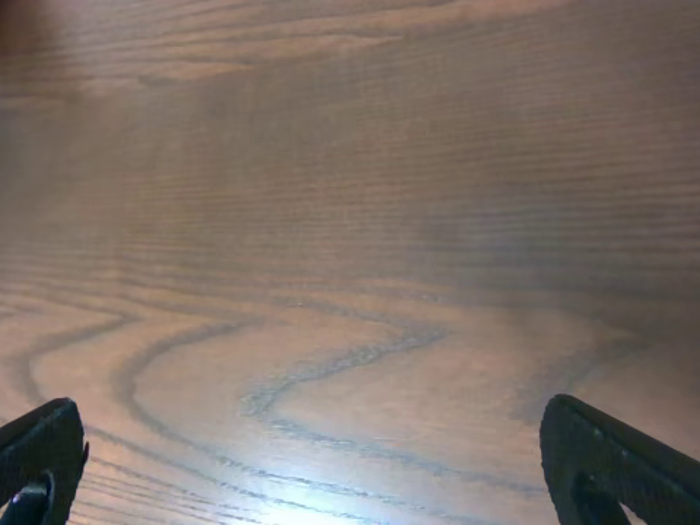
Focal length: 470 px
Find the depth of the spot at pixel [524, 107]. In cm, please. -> About 25.9 centimetres from the camera.
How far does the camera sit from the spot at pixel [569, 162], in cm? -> It's roughly 24.4 centimetres from the lens.
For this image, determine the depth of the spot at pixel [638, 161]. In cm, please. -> I'd say 23.5 centimetres.
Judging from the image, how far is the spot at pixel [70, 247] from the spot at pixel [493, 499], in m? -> I'd say 0.314 metres.
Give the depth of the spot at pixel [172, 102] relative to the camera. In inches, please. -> I'd say 13.3 inches.
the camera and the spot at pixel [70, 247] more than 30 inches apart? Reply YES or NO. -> NO.
